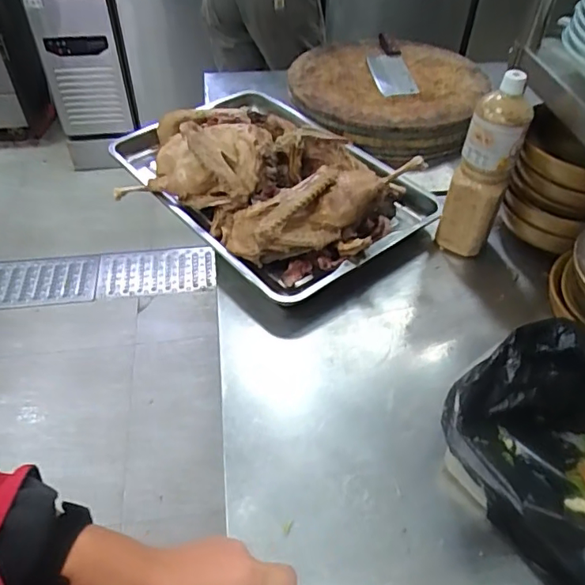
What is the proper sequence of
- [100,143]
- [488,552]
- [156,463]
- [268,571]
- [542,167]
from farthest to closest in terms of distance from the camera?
[100,143]
[156,463]
[542,167]
[488,552]
[268,571]

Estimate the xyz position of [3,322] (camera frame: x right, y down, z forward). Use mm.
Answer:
(-1040, 107, 1916)

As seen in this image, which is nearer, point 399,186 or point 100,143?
point 399,186

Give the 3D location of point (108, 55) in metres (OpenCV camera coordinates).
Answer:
(-0.769, -0.990, 2.227)

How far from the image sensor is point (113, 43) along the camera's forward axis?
216.5 centimetres

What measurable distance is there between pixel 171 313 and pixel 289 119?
1.005 meters

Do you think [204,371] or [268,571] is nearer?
[268,571]

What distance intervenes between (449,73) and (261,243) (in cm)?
81.4

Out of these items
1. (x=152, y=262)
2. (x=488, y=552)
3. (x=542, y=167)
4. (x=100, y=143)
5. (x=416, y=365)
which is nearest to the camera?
(x=488, y=552)

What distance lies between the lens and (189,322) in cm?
194.5

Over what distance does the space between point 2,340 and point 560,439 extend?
1805mm

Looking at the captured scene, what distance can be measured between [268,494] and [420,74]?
1.099 metres

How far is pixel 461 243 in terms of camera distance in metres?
0.945

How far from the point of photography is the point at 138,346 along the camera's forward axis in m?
1.839

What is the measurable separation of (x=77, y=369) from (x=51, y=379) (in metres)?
0.082

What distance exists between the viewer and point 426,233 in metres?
0.989

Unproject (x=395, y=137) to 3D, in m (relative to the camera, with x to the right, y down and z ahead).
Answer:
(0.220, -0.332, 1.138)

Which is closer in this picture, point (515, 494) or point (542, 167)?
point (515, 494)

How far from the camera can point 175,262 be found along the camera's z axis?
217.4cm

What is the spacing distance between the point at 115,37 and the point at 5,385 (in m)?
1.424

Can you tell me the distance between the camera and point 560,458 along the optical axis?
2.167ft

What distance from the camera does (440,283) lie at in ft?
3.011

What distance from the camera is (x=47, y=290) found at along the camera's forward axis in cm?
201.7
